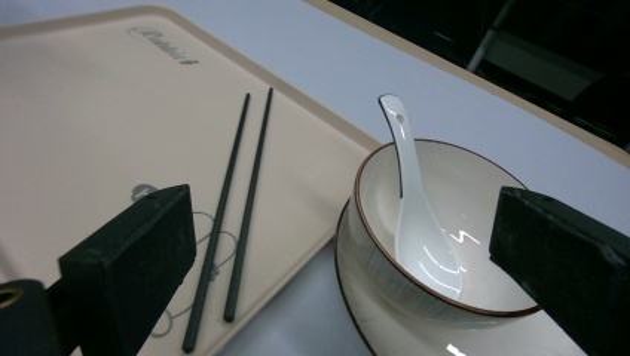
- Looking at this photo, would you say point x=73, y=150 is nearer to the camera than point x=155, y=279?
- nope
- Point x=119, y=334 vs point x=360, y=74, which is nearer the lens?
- point x=119, y=334
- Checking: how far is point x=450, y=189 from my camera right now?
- 0.226 m
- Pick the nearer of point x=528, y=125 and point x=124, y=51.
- point x=124, y=51
